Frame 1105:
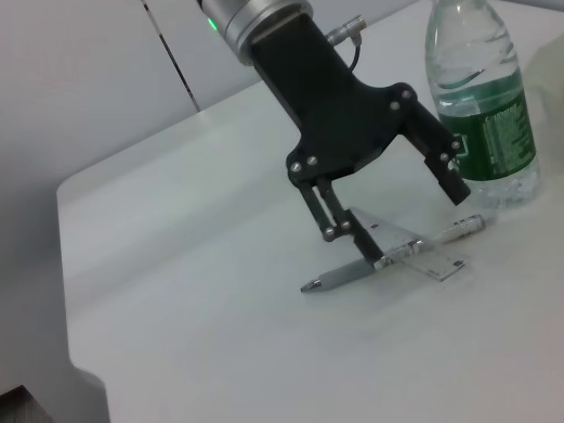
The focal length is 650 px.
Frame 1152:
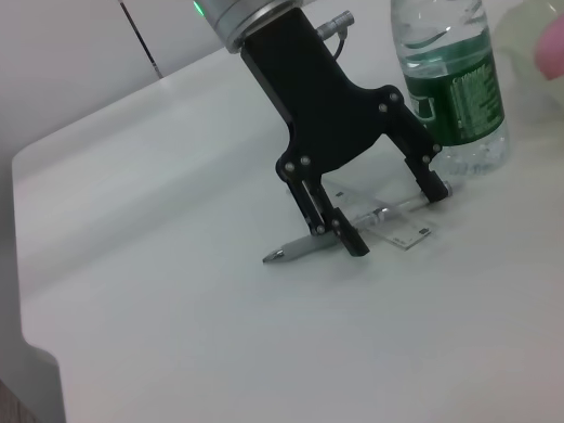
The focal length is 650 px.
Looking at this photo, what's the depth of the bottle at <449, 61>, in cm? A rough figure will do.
40 cm.
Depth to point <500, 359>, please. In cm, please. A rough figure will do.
33 cm.
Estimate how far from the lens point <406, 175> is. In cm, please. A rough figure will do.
49 cm.
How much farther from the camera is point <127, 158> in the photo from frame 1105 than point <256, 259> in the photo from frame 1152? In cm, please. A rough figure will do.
36 cm.
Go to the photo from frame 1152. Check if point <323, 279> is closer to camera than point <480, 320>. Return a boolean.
False
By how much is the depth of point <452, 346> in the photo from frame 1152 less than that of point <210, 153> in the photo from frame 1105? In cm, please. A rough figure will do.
41 cm.
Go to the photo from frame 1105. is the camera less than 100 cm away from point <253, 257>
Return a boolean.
True
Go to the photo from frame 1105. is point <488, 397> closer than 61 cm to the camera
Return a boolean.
True
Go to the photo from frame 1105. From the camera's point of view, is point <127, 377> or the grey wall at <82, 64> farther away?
The grey wall at <82, 64>.
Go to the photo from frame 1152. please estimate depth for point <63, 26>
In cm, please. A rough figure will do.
79 cm.
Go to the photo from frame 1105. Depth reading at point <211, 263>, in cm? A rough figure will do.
56 cm.
